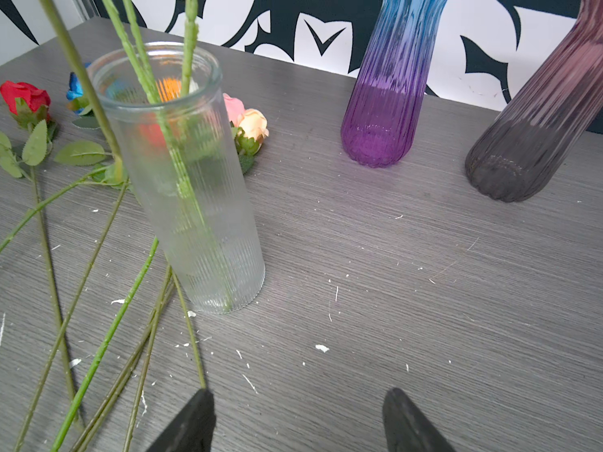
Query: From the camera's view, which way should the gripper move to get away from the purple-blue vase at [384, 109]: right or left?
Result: Left.
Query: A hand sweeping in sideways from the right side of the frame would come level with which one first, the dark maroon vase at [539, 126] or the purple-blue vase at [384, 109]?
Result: The dark maroon vase.
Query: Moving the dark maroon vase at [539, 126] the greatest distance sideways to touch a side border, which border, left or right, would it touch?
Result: Left.
